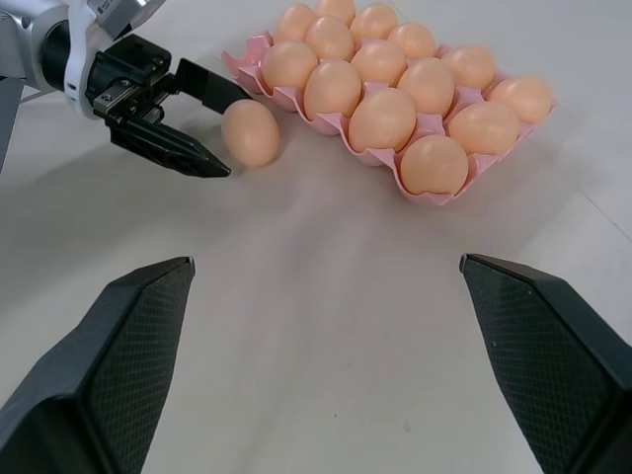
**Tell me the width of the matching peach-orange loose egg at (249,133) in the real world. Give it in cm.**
The matching peach-orange loose egg at (249,133) measures 3.9 centimetres across.

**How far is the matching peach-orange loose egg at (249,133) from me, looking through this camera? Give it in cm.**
Measured from the camera, the matching peach-orange loose egg at (249,133) is 26.2 centimetres away.

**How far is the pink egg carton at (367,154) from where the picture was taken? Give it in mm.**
From the viewpoint of this photo, the pink egg carton at (367,154) is 258 millimetres away.

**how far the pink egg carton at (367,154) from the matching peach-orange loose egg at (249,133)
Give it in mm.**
Straight-line distance, the pink egg carton at (367,154) to the matching peach-orange loose egg at (249,133): 80 millimetres.

